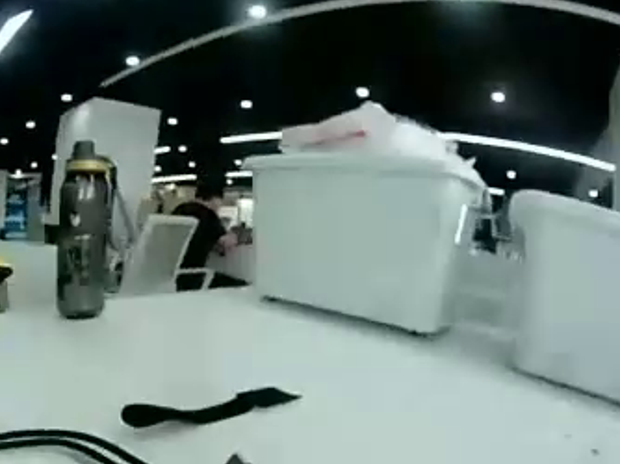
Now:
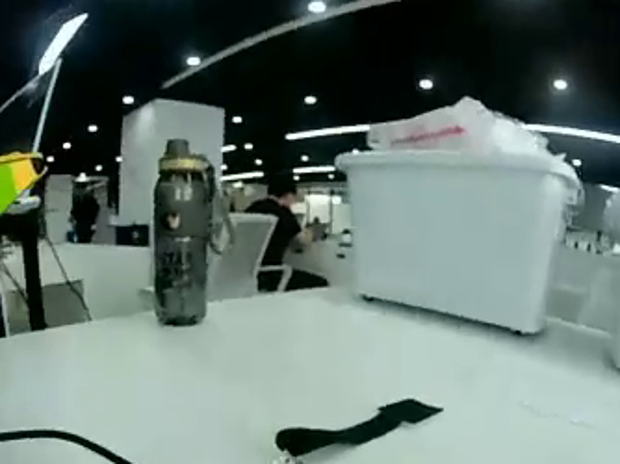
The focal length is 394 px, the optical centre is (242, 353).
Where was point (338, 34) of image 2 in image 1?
[276, 40]
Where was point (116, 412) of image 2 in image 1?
[3, 394]
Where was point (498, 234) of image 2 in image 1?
[395, 235]
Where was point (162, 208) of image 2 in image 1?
[66, 207]
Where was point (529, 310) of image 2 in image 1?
[429, 312]
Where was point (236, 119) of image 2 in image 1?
[172, 121]
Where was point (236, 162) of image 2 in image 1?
[170, 164]
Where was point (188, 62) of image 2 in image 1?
[127, 62]
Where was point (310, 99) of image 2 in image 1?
[246, 103]
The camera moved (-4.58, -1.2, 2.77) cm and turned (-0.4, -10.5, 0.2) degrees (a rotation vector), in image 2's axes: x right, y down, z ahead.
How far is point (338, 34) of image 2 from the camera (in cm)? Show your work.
Same point in image 1: (276, 40)
Lens distortion: too large to triangulate
Estimated depth ~ 269.5 cm
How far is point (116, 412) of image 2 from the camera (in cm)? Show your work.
Same point in image 1: (3, 394)
Lens distortion: too large to triangulate
Estimated depth ~ 27.0 cm
